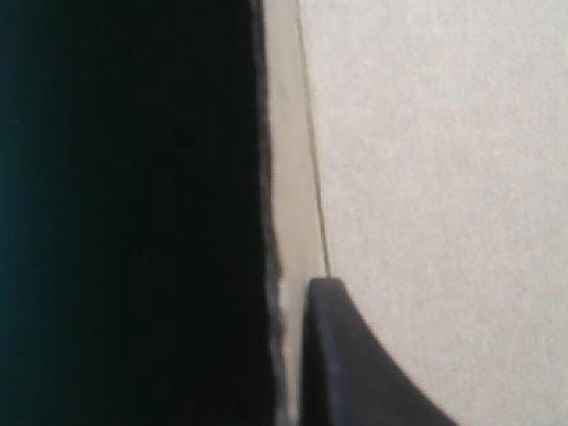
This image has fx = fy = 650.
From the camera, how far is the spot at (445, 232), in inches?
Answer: 7.6 inches
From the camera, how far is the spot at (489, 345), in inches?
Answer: 8.2 inches
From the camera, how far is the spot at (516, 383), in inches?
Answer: 8.6 inches
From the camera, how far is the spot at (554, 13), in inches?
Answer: 9.1 inches
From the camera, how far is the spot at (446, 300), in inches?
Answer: 7.6 inches
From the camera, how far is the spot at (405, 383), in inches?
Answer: 3.3 inches
